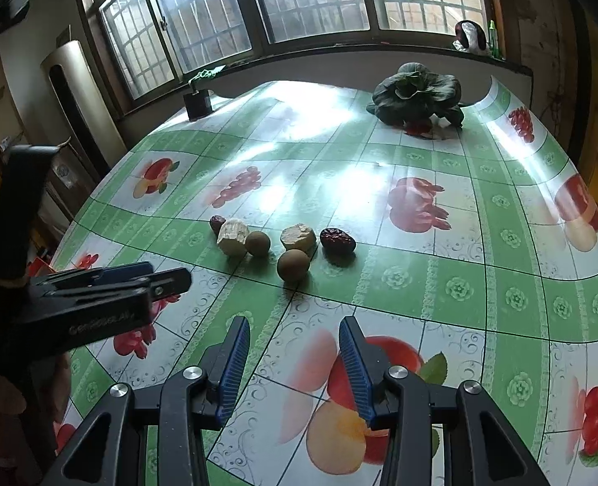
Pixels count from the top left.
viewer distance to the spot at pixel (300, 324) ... 17.0cm
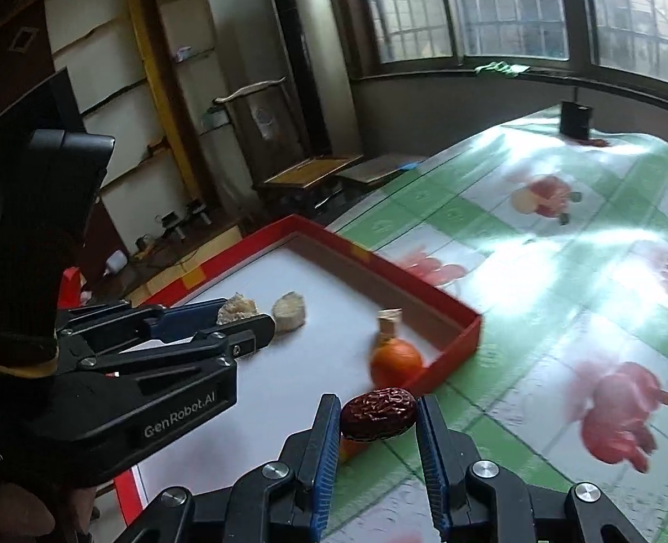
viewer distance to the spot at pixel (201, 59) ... 157.4cm
